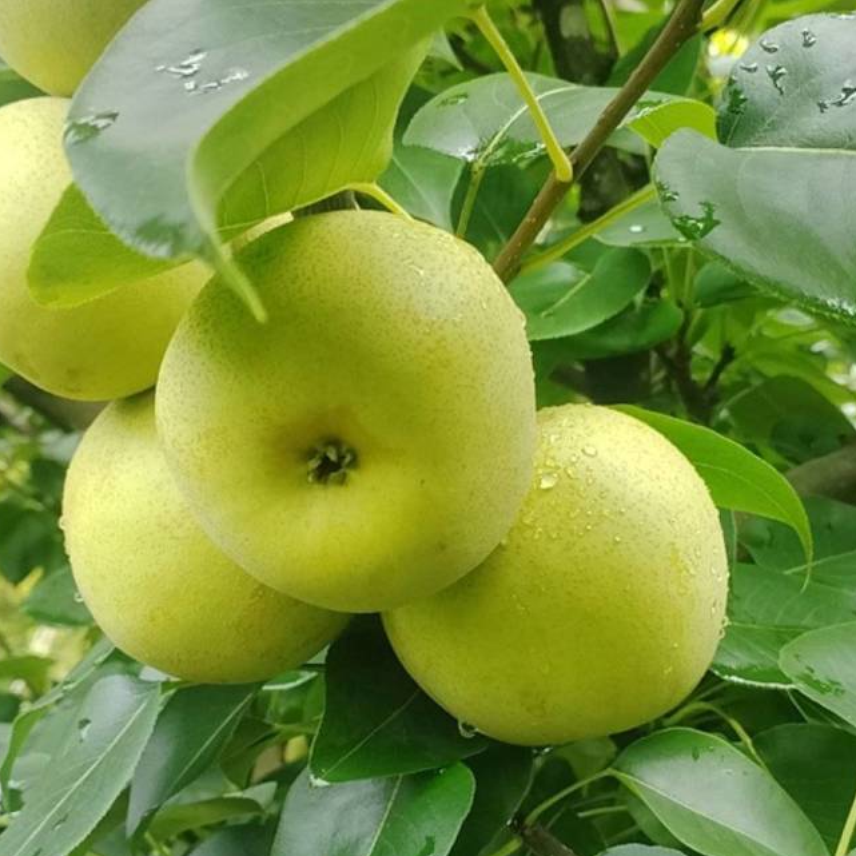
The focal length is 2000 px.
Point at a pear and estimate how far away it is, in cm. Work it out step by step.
Position in the image: (350, 407)
Edge pixels: (331, 608), (370, 218)
Size in pixels = √((370 - 331)² + (608 - 218)²) = 392 px
Actual size ≈ 7.7 cm
Distance from the camera = focal length × actual size / size in pixels = 2000 × 7.7 / 392 = 39.3 cm
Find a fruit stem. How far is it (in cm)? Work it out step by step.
Position in the image: (524, 92)
Edge pixels: (478, 10), (569, 180)
Size in pixels = √((569 - 478)² + (180 - 10)²) = 193 px
Actual size ≈ 4.2 cm
Distance from the camera = focal length × actual size / size in pixels = 2000 × 4.2 / 193 = 43.5 cm
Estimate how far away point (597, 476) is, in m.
0.453
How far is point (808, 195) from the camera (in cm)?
42.3
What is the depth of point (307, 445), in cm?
40.2
